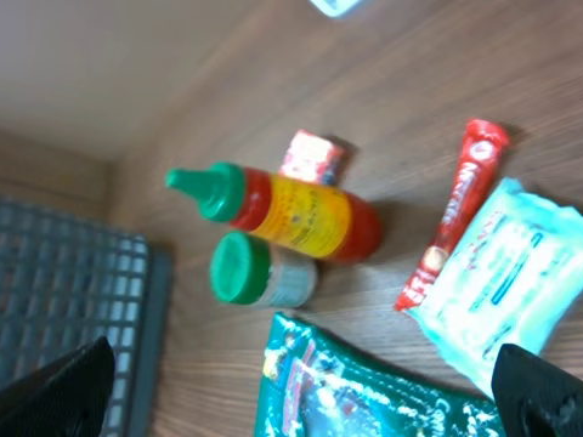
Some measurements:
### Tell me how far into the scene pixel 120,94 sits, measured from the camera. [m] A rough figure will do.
The distance from the camera to pixel 120,94 is 0.80 meters.

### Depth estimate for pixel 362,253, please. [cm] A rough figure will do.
Pixel 362,253 sits 33 centimeters from the camera.

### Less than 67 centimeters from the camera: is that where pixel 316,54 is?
yes

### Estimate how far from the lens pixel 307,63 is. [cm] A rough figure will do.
From where the picture was taken, pixel 307,63 is about 48 centimeters away.

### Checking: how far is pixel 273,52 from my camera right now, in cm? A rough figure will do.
From the lens, pixel 273,52 is about 55 centimeters away.

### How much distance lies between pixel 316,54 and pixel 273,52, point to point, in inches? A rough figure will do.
The straight-line distance between pixel 316,54 and pixel 273,52 is 4 inches.

